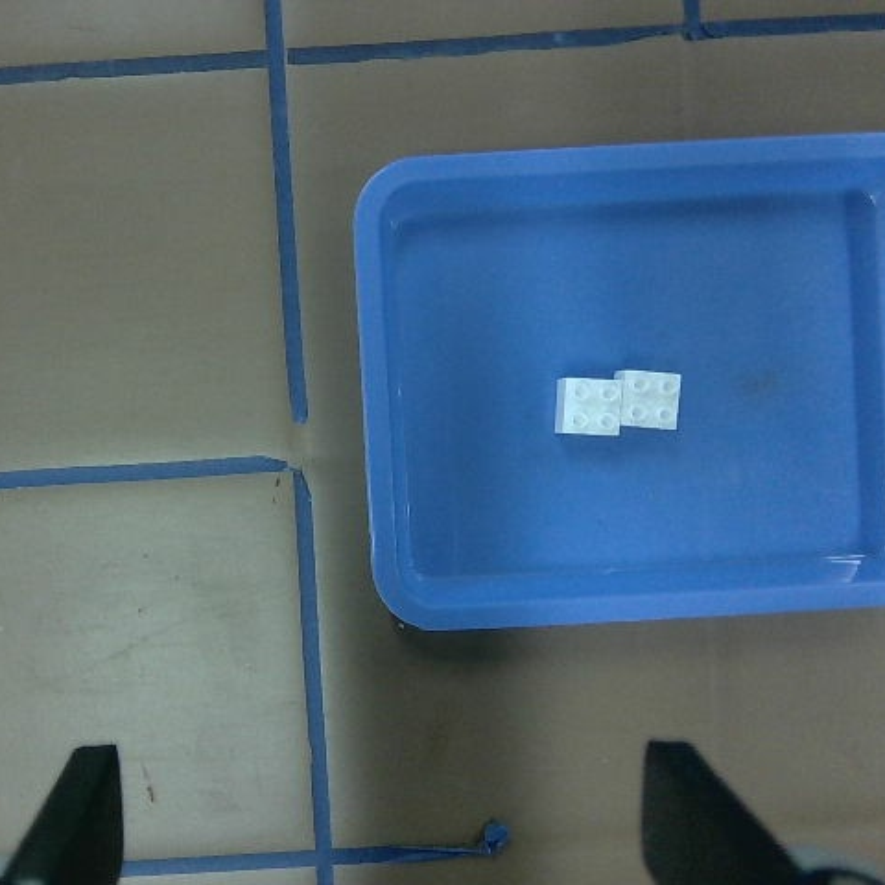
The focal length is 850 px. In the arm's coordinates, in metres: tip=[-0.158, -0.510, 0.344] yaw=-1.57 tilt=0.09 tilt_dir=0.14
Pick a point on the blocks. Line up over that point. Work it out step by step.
Blocks: at (620, 404)
Spot straight below the gripper: (348, 528)
Error right in the image ≈ 0.156 m
Error up in the image ≈ 0.073 m
Image right, in the arm's axes = (cos(yaw), sin(yaw)) = (cos(-1.57), sin(-1.57)) = (0.001, -1.000)
Image up, in the arm's axes = (-sin(yaw), cos(yaw)) = (1.000, 0.001)
Move = error right × image right + error up × image up = 0.156 × (0.001, -1.000) + 0.073 × (1.000, 0.001) = (0.073, -0.156) m
Target = tip + move = (-0.158, -0.510) + (0.073, -0.156) = (-0.085, -0.666) m
Distance to move = √(0.073² + (-0.156)²) = 0.172 m
Lined up before moving (within 0.02 m)? 0.172 ≥ 0.02, so no
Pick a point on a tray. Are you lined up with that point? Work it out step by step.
Tray: at (377, 367)
Spot straight below the gripper: (348, 528)
Error right in the image ≈ 0.016 m
Error up in the image ≈ 0.095 m
Image right, in the arm's axes = (cos(yaw), sin(yaw)) = (cos(-1.57), sin(-1.57)) = (0.001, -1.000)
Image up, in the arm's axes = (-sin(yaw), cos(yaw)) = (1.000, 0.001)
Move = error right × image right + error up × image up = 0.016 × (0.001, -1.000) + 0.095 × (1.000, 0.001) = (0.095, -0.016) m
Target = tip + move = (-0.158, -0.510) + (0.095, -0.016) = (-0.063, -0.526) m
Distance to move = √(0.095² + (-0.016)²) = 0.096 m
Lined up (within 0.02 m)? 0.096 ≥ 0.02, so no
